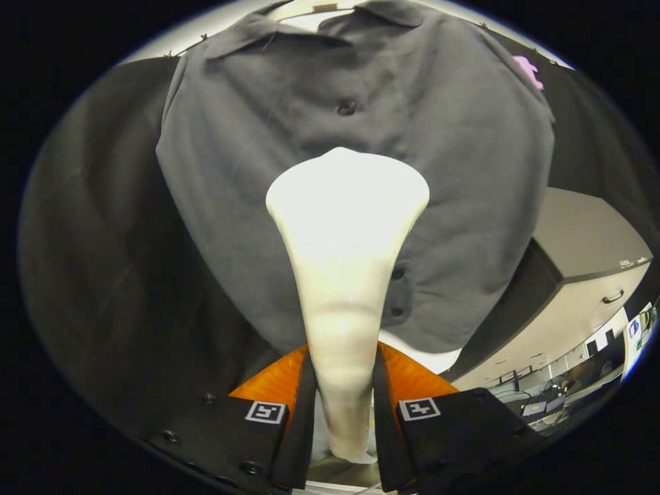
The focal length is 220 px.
<question>Does the gap between the lens and the dark grey button-up shirt at pixel column 283, row 137 exceed 10 centimetres?
(a) Yes (b) No</question>
<answer>a</answer>
<question>Does the gap between the lens and the point at column 438, row 179 exceed 10 centimetres?
(a) Yes (b) No</question>
<answer>a</answer>
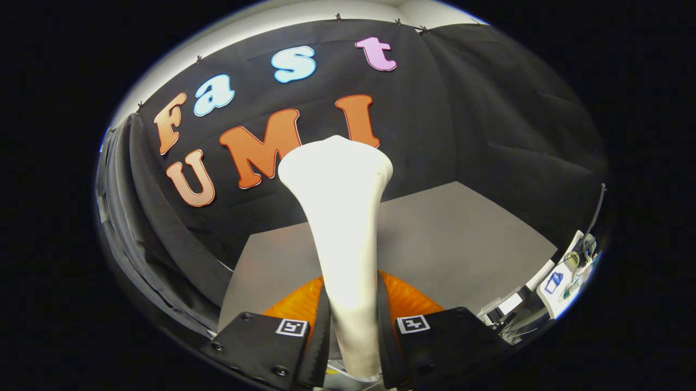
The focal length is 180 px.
<question>Does the gap between the lens and the white steamer at pixel column 342, row 228 exceed 21 centimetres?
(a) No (b) Yes</question>
<answer>a</answer>
<question>Does the gap between the lens and the point at column 278, row 242 exceed 10 centimetres?
(a) Yes (b) No</question>
<answer>a</answer>
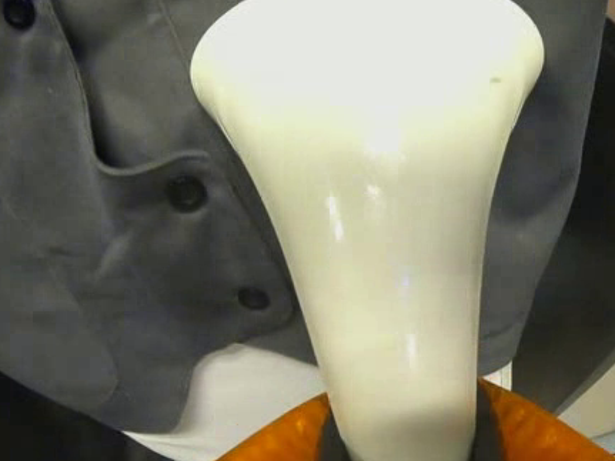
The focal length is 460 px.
<question>Does the gap between the lens and the cream-white garment steamer at pixel column 377, row 214 exceed 20 centimetres?
(a) No (b) Yes</question>
<answer>a</answer>
<question>Does the gap between the lens and the point at column 564, row 444 exceed 3.7 centimetres?
(a) Yes (b) No</question>
<answer>a</answer>
